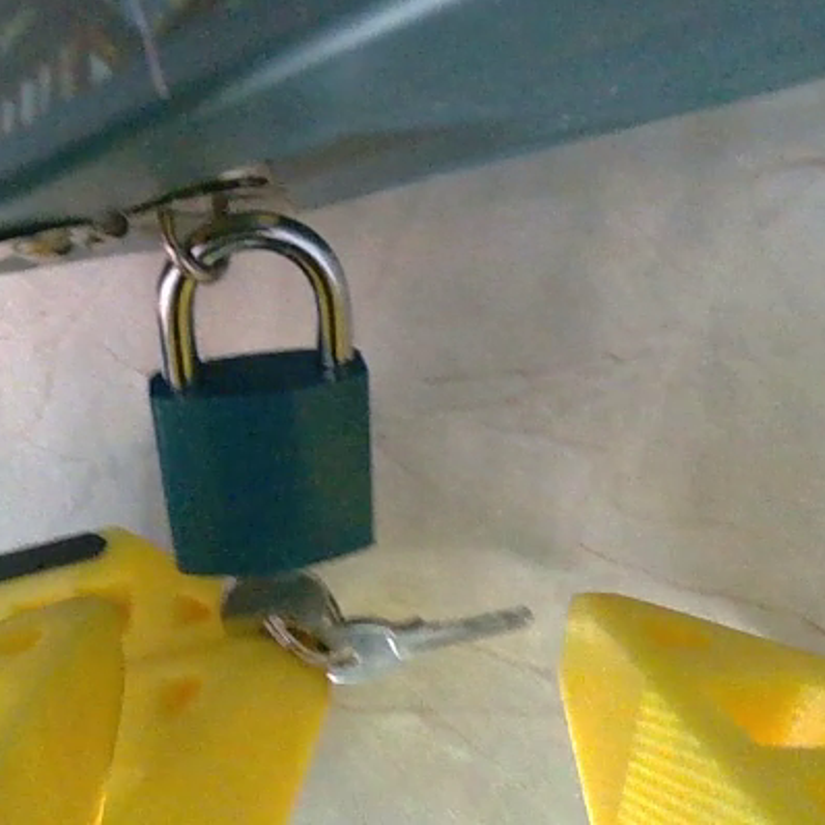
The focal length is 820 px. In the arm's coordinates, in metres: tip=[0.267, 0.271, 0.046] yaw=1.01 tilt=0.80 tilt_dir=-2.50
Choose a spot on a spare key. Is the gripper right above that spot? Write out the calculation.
Spare key: at (473, 624)
Spot straight below the gripper: (511, 534)
Offset right in the image ≈ -0.007 m
Offset up in the image ≈ -0.017 m
Image right, in the arm's axes = (cos(yaw), sin(yaw)) = (cos(1.01), sin(1.01)) = (0.532, 0.847)
Image up, in the arm's axes = (-sin(yaw), cos(yaw)) = (-0.847, 0.532)
Move = offset right × image right + offset up × image up = -0.007 × (0.532, 0.847) + (-0.017) × (-0.847, 0.532) = (0.011, -0.015) m
Target = tip + move = (0.267, 0.271) + (0.011, -0.015) = (0.278, 0.256) m
Distance to move = √(0.011² + (-0.015)²) = 0.019 m
Lined up (within 0.02 m)? 0.019 < 0.02, so yes
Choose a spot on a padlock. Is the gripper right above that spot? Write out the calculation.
Padlock: at (262, 454)
Spot straight below the gripper: (511, 534)
Offset right in the image ≈ -0.007 m
Offset up in the image ≈ 0.022 m
Image right, in the arm's axes = (cos(yaw), sin(yaw)) = (cos(1.01), sin(1.01)) = (0.532, 0.847)
Image up, in the arm's axes = (-sin(yaw), cos(yaw)) = (-0.847, 0.532)
Move = offset right × image right + offset up × image up = -0.007 × (0.532, 0.847) + 0.022 × (-0.847, 0.532) = (-0.022, 0.006) m
Target = tip + move = (0.267, 0.271) + (-0.022, 0.006) = (0.245, 0.277) m
Distance to move = √((-0.022)² + 0.006²) = 0.023 m
Lined up (within 0.02 m)? 0.023 ≥ 0.02, so no
